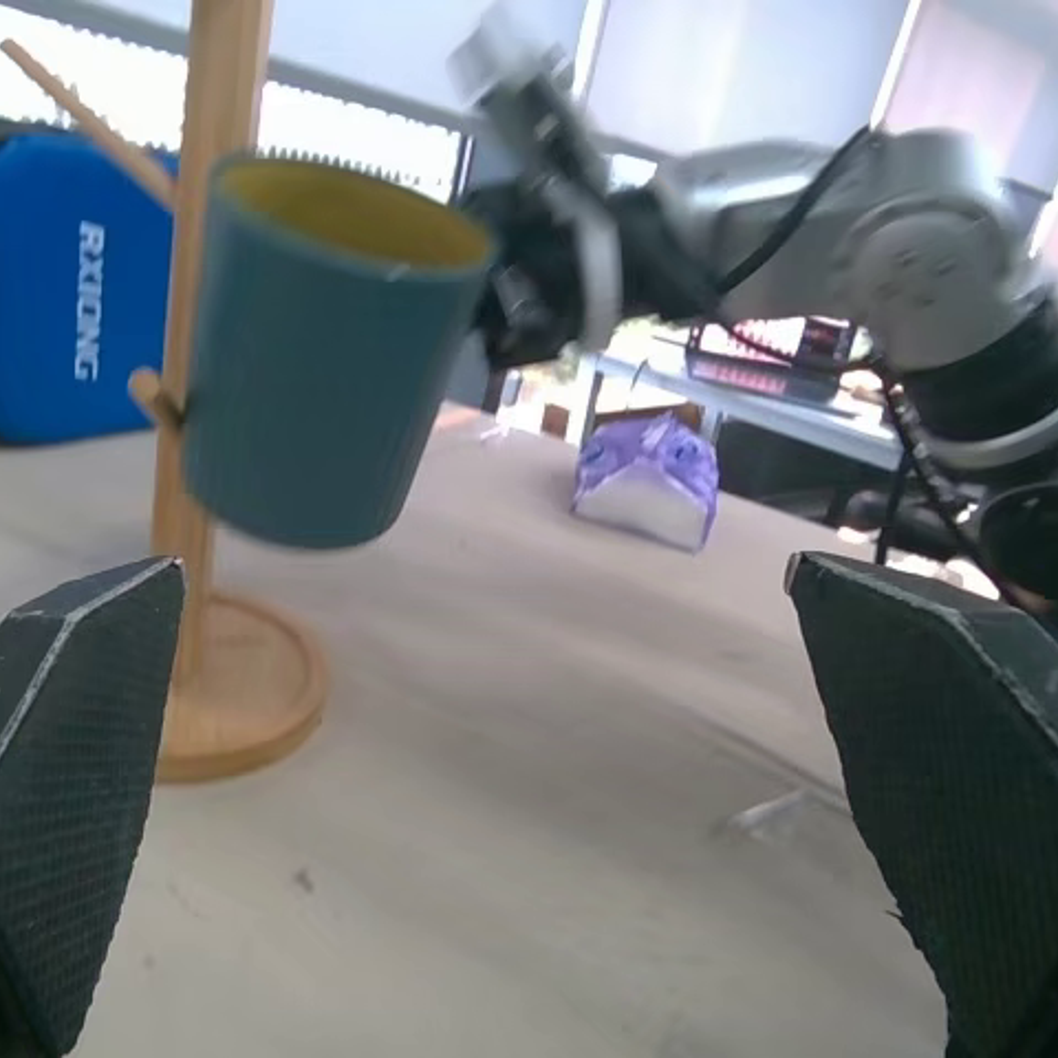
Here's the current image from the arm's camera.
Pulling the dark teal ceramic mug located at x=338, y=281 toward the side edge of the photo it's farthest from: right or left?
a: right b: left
a
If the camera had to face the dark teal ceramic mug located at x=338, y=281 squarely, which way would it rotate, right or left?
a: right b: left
b
